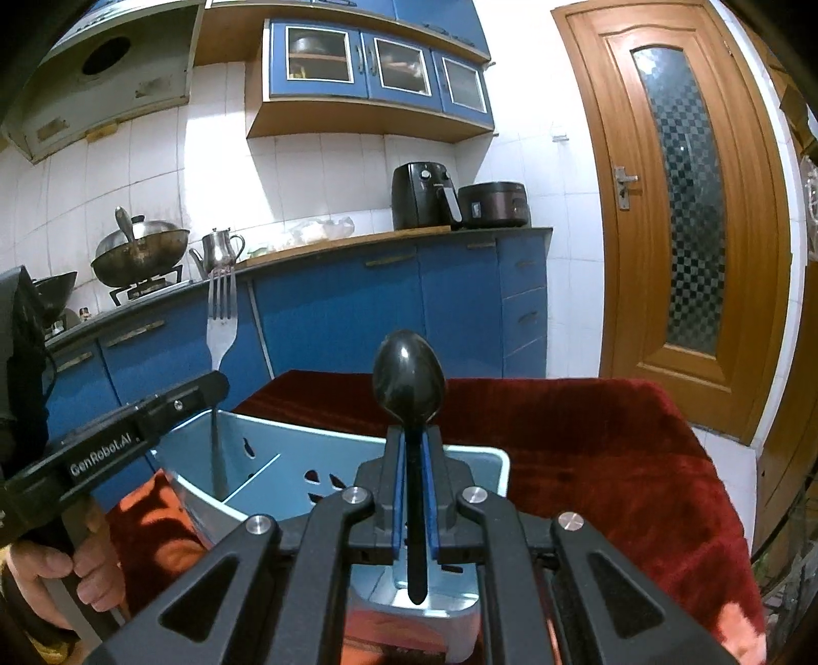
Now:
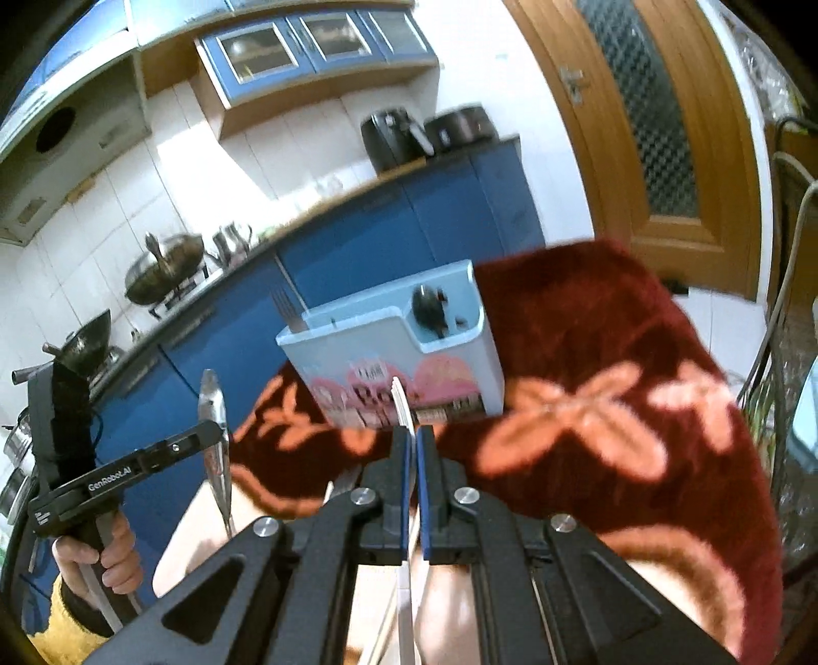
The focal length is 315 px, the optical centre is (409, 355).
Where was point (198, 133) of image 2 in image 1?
[231, 122]
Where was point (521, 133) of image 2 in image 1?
[555, 227]
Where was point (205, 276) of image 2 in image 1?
[177, 279]
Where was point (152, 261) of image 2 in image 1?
[125, 240]
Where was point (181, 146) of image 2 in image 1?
[209, 129]
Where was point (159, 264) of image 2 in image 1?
[130, 246]
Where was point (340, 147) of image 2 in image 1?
[366, 187]
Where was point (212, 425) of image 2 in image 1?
moved
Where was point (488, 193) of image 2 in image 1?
[504, 282]
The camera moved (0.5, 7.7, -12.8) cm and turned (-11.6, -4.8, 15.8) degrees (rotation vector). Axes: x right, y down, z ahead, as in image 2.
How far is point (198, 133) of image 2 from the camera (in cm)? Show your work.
Same point in image 1: (231, 122)
Lens distortion: too large to triangulate
Estimated depth ~ 81.4 cm
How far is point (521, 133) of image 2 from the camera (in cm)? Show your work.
Same point in image 1: (555, 227)
Lens distortion: too large to triangulate
Estimated depth ~ 114.3 cm
